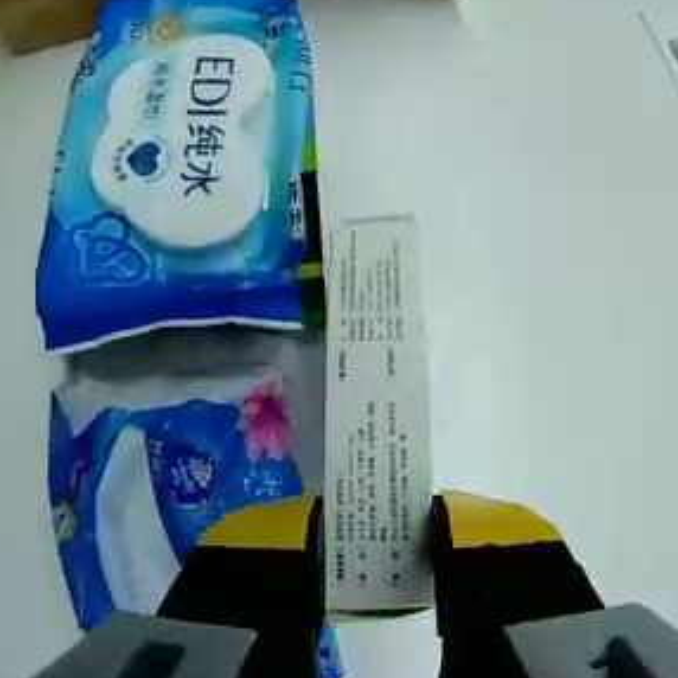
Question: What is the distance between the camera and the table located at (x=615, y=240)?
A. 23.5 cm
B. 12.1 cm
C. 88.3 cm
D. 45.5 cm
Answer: A.

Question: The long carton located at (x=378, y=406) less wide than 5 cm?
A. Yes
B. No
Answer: A.

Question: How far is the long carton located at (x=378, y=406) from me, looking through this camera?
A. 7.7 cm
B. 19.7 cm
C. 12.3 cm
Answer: C.

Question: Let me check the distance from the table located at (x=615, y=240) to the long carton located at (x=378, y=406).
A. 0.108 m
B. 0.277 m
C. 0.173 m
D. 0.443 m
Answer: C.

